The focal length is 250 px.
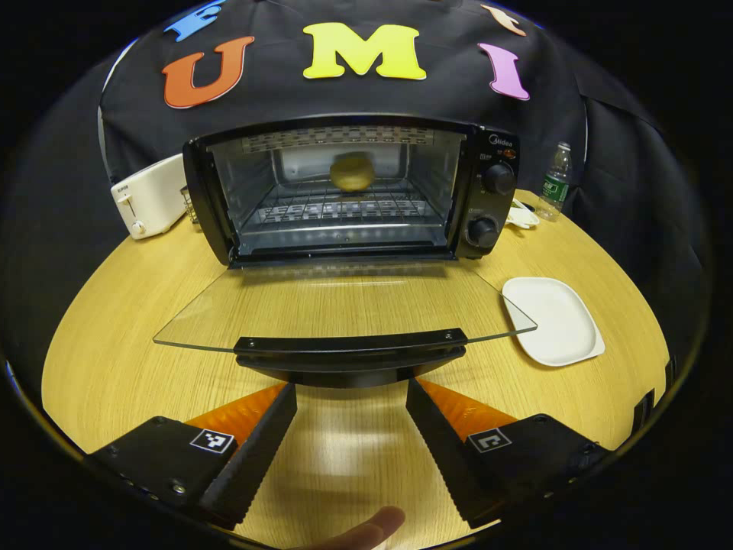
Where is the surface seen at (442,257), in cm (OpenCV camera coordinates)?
(9.1, -2.5, 28.1)

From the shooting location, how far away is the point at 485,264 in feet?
1.008

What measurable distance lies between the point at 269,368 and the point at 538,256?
40.6 centimetres

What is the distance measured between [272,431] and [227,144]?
295mm

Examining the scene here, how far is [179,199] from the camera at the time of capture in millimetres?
418

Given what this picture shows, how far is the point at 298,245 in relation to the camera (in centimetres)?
28.2

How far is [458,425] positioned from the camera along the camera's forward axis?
0.269 ft

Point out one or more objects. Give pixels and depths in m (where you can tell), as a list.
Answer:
- wooden table (114, 335)
- lowered glass door (342, 305)
- round yellowish food (352, 173): 0.342 m

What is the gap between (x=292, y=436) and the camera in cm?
13.7

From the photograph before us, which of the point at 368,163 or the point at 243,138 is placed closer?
the point at 243,138

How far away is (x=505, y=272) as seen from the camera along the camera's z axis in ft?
0.962

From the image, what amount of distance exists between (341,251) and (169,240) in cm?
38.7

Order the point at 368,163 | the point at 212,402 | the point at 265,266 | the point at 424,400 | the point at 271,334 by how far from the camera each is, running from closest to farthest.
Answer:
the point at 424,400 → the point at 212,402 → the point at 271,334 → the point at 265,266 → the point at 368,163

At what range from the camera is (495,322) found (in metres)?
0.227

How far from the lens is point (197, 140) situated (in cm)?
15.7

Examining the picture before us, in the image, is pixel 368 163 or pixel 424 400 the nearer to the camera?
pixel 424 400

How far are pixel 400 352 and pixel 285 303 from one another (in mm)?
170

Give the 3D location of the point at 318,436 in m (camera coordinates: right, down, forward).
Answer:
(-0.034, 0.134, 0.139)
